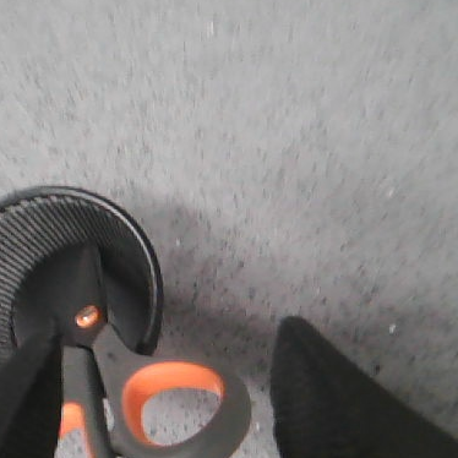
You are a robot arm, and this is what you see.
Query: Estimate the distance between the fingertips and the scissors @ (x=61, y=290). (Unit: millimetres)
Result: 214
